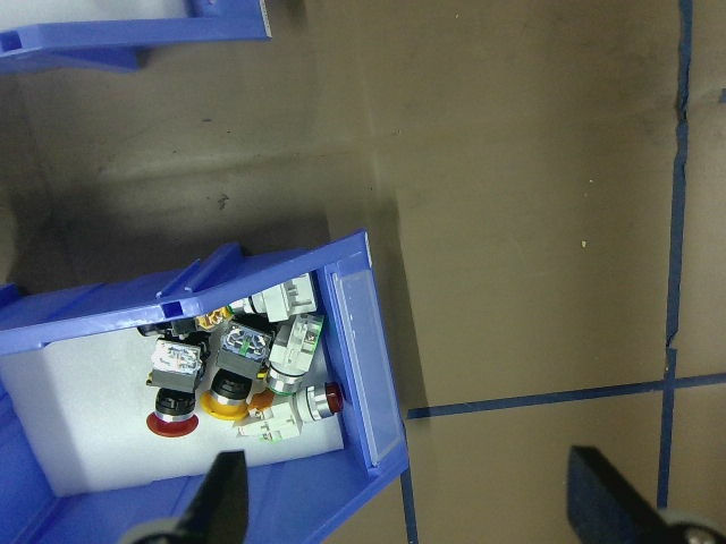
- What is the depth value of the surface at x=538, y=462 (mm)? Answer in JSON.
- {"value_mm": 481}
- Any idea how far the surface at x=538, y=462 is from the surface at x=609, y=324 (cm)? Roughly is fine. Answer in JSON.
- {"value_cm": 14}
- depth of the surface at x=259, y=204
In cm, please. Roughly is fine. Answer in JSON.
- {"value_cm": 41}
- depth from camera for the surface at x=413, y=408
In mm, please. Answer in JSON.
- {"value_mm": 464}
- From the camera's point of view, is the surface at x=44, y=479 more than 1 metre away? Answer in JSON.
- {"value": false}
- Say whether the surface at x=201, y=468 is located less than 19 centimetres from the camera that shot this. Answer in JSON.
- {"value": false}
